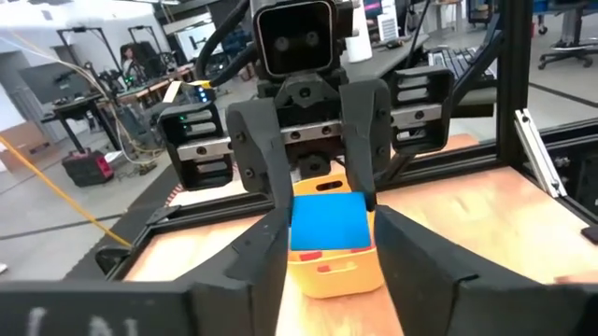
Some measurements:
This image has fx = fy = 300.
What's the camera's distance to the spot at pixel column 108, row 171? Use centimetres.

It's about 342.5 cm away.

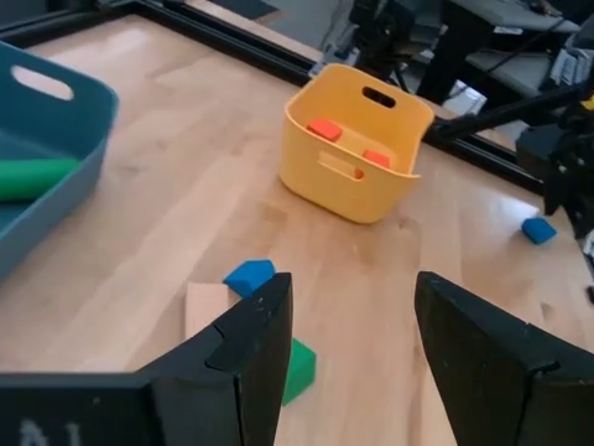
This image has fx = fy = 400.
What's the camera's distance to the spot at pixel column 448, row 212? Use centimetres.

It's about 47.6 cm away.

